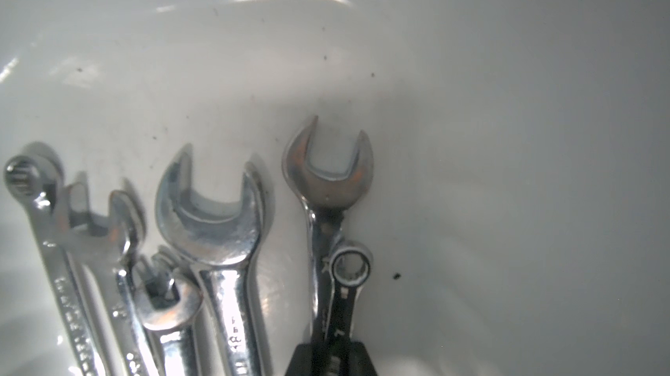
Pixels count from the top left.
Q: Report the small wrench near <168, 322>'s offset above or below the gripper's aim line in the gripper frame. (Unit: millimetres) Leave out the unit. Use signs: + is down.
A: -11
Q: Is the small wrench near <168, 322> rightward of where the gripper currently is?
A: Nope.
